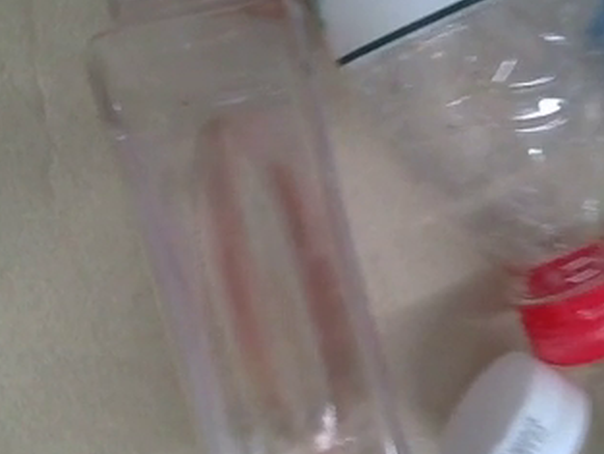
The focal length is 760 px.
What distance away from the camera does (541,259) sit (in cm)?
17.6

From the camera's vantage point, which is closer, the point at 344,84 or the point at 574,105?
the point at 574,105

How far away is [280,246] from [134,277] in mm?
64

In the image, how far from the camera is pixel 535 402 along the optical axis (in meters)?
0.171

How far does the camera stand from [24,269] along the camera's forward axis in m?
0.204

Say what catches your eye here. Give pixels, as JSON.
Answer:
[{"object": "clear square bottle", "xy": [249, 300]}]

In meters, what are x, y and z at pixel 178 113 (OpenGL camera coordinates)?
(-0.023, 0.022, -0.151)

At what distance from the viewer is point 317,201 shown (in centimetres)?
15.9

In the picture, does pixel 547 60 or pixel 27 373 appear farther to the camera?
pixel 27 373

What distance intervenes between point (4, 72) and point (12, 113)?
1.0cm

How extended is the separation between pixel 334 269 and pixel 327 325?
12mm

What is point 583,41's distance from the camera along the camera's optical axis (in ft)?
0.514

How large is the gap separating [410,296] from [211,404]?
2.80 inches

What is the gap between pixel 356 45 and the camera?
157 millimetres

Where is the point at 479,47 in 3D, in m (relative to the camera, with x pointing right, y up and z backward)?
(0.036, 0.036, -0.148)

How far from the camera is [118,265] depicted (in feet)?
0.672

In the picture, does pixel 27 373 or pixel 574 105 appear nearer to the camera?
pixel 574 105

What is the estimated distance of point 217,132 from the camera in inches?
5.99
